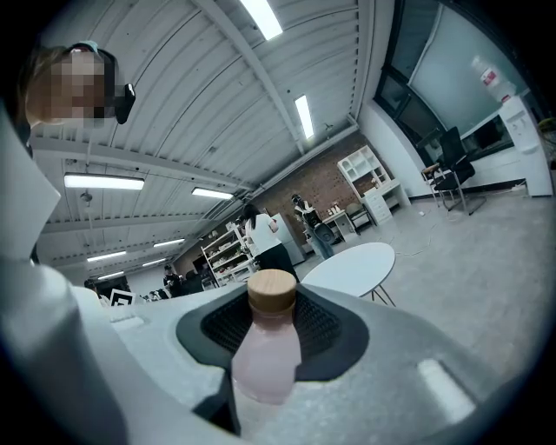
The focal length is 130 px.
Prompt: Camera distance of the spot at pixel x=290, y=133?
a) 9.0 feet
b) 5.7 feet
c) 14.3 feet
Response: a)

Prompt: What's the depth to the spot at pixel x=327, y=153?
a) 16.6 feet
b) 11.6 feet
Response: b)

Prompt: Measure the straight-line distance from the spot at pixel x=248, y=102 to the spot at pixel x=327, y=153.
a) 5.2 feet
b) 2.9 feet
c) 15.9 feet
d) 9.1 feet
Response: d)

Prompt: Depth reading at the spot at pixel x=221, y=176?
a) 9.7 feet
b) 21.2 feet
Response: a)

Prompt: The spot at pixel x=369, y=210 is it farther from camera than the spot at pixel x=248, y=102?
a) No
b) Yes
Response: b)

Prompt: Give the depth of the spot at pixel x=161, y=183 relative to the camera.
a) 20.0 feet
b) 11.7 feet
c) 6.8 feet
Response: c)

